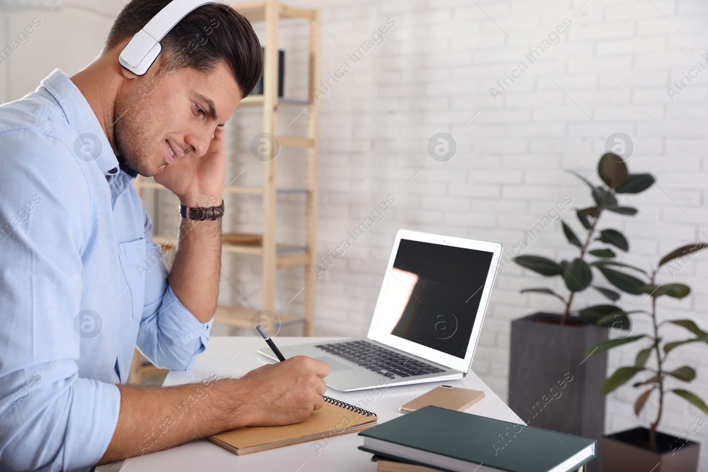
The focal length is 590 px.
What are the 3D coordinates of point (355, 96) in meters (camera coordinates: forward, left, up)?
(3.21, -0.01, 0.75)

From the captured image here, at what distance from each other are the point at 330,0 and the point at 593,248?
75.5 inches

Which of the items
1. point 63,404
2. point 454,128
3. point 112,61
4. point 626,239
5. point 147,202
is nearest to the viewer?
point 63,404

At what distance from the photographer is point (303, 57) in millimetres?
3355

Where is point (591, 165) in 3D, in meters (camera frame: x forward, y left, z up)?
(2.53, -1.01, 0.30)

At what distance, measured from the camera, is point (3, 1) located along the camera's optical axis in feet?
10.00

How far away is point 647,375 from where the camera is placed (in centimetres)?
242

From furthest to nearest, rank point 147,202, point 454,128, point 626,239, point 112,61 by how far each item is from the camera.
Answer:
1. point 147,202
2. point 454,128
3. point 626,239
4. point 112,61

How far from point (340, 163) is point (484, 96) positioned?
2.88 ft

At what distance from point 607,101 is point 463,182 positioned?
73 centimetres

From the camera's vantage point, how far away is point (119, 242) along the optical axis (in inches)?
48.1

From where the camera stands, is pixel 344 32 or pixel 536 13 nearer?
pixel 536 13

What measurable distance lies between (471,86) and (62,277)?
2366 mm

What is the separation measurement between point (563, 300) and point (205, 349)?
4.58 feet

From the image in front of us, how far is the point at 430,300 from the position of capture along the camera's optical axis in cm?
132

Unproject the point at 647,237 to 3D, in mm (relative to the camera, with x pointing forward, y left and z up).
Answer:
(2424, -1196, -5)

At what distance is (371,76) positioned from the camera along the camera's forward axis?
3143mm

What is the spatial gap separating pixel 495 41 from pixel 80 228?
7.63ft

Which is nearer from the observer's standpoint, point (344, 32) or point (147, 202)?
point (344, 32)

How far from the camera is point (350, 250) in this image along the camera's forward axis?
325 centimetres

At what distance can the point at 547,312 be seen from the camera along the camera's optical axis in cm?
255

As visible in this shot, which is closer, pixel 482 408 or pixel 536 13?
pixel 482 408

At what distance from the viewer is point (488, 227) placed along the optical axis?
2.80 m
